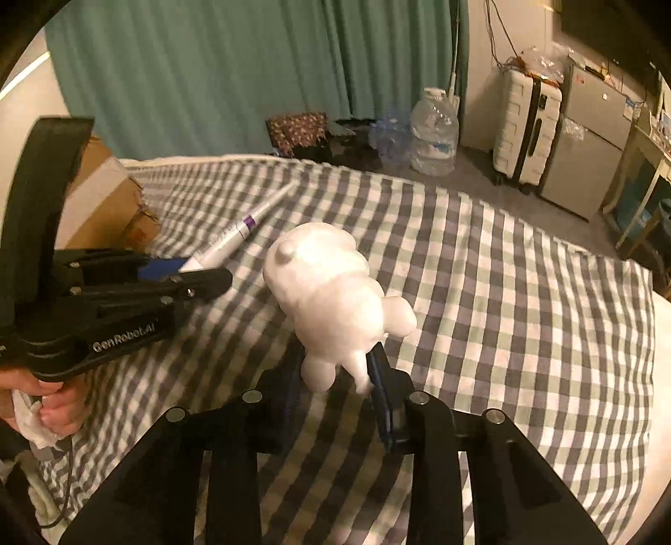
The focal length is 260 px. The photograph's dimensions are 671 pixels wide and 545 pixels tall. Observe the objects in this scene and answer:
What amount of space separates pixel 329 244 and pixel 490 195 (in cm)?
126.5

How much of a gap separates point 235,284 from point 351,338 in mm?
117

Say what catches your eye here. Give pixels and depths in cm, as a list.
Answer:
- white plush toy [331,294]: 9.3 cm
- tube [239,235]: 17.3 cm
- checked cloth [503,294]: 13.4 cm

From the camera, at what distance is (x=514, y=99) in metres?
0.699

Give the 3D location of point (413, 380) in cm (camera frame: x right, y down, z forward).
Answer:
(4.0, 5.0, 12.2)

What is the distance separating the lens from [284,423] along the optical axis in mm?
66

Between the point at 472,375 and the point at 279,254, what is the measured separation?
112 millimetres

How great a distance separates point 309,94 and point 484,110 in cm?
108.3

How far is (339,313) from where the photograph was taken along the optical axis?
3.50 inches

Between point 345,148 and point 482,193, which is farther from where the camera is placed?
point 345,148

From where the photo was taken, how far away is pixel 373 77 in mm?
1309

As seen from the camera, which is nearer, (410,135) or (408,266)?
(408,266)

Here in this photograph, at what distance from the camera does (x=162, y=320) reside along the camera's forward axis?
0.309 ft

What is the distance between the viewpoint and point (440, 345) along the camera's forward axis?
0.424 feet

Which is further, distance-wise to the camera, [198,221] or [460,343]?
[198,221]

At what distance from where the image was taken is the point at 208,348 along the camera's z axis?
150 millimetres

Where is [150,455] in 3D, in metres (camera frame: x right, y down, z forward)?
(-0.049, 0.046, 0.043)

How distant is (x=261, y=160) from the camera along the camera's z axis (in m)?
0.240
